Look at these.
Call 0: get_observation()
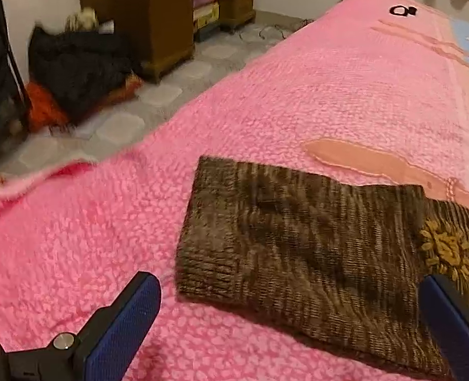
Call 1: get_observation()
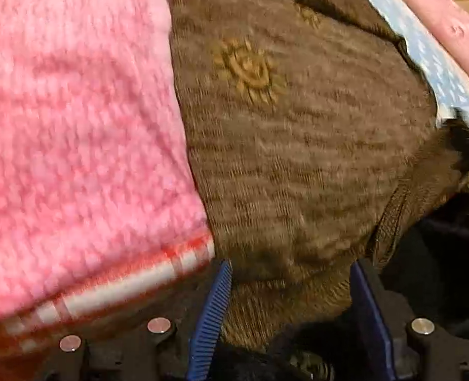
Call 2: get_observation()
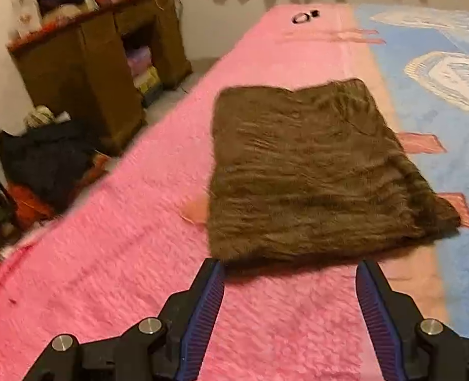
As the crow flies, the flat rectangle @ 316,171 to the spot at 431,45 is 58.7 centimeters.
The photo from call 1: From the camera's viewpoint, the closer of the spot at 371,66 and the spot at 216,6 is the spot at 216,6.
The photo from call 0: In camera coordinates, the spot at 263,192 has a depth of 20.8 centimeters.
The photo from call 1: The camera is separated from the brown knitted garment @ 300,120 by 17.2 centimeters.
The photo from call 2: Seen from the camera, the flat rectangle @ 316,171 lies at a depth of 25.0 centimeters.
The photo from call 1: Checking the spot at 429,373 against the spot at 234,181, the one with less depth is the spot at 429,373.
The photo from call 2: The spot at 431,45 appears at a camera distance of 55.8 centimeters.
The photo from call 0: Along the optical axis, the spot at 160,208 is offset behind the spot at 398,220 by 3.0 centimeters.
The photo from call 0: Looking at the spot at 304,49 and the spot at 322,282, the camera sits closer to the spot at 322,282.
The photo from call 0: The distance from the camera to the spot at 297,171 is 22.6 centimeters.
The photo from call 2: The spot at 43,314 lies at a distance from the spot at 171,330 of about 20.6 centimeters.
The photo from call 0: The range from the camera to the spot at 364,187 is 22.0 centimeters.
